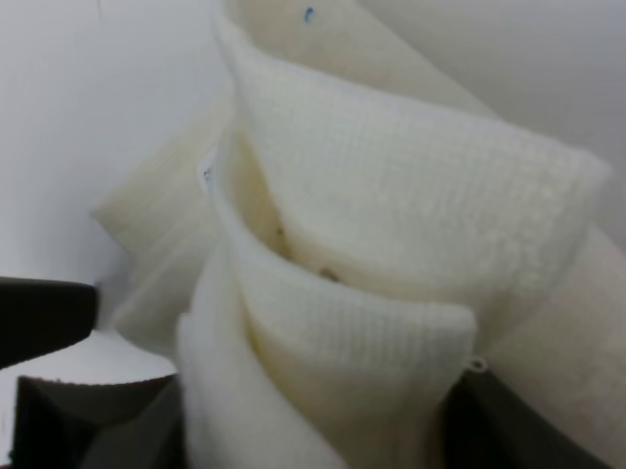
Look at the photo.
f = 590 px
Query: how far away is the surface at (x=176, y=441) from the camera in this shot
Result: 0.088 m
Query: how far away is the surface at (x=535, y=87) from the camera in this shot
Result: 0.153 m
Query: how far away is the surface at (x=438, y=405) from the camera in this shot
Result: 0.104 m
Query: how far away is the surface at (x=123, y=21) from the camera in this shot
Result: 0.218 m
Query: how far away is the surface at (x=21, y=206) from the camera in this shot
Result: 0.258 m
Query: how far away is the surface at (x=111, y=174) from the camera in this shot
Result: 0.229 m
